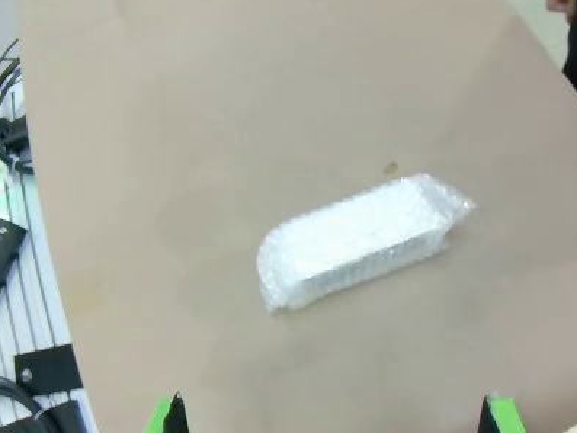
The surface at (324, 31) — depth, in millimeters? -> about 585 mm
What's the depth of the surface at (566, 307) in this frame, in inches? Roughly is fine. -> about 17 in
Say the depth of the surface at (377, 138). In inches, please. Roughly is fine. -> about 21 in
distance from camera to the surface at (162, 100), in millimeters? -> about 574 mm
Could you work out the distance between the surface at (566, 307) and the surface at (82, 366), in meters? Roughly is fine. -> about 0.47 m
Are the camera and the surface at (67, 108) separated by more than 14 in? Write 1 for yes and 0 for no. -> 1
